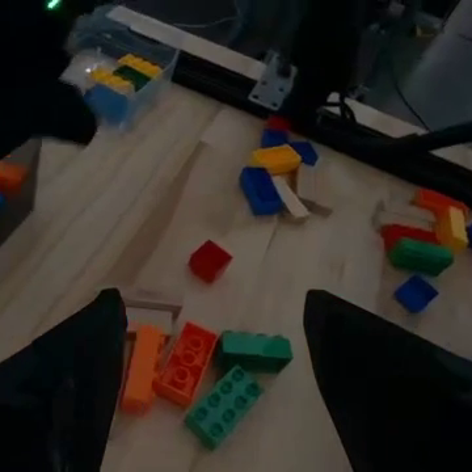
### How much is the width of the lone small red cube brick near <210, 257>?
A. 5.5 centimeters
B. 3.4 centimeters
B

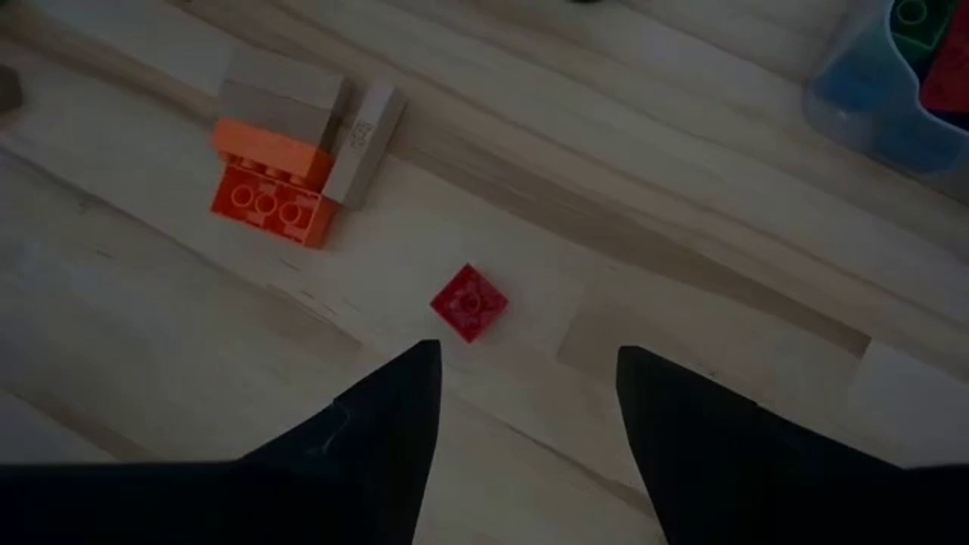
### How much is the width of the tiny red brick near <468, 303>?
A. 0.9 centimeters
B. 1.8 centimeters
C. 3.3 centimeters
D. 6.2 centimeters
C

